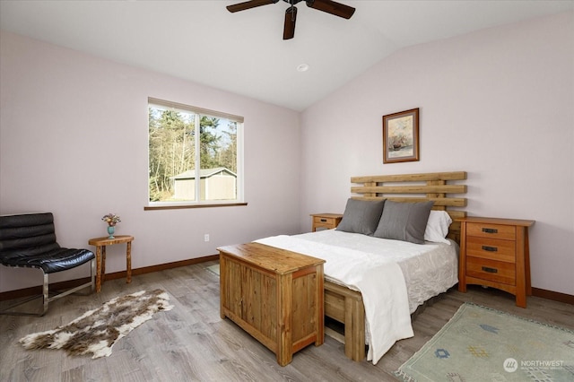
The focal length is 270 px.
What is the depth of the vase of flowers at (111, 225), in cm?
308.6
